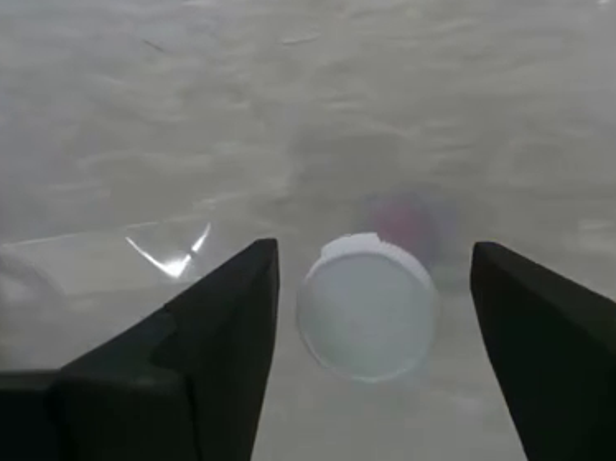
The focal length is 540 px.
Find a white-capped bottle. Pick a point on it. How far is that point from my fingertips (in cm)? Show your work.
Where the fingertips would meet: pixel (378, 263), depth ≈ 11.0 cm
White-capped bottle: pixel (366, 308), depth ≈ 10.7 cm
Forward = object depth − fingertip depth = 10.7 − 11.0 = -0.3 cm
Right of the fingertips ≈ -0.3 cm
Down from the fingertips ≈ 0.9 cm
Total distance = √(forward² + right² + down²) = √((-0.3)² + (-0.3)² + 0.9²) = 1.0 cm
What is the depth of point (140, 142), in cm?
17.7
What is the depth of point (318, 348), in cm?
10.8
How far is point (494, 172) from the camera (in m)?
0.155
